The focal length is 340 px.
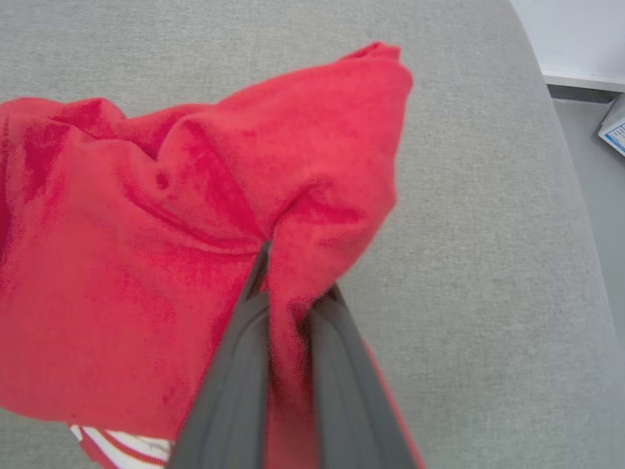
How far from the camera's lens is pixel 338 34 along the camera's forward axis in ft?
0.89

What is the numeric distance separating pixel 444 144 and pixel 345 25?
0.424 ft

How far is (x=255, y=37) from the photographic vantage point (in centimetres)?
25.4

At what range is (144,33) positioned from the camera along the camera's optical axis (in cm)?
24.0

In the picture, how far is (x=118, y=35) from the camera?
236 millimetres

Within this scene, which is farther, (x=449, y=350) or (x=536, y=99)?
(x=536, y=99)

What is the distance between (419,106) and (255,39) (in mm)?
136

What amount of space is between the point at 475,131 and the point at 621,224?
22.92 inches

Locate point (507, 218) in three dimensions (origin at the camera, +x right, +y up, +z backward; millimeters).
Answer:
(135, 11, -242)

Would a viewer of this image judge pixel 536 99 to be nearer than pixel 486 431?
No

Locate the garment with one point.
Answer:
(134, 260)

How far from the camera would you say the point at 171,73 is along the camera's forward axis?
0.23 m

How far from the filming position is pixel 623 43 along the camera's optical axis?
60.0 cm

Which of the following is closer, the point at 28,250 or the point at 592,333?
the point at 28,250

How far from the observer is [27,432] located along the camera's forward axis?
0.529ft

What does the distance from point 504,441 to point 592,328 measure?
9.8cm

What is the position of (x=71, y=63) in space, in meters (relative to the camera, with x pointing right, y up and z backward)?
(-0.172, 0.123, -0.221)

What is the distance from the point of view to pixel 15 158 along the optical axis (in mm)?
146
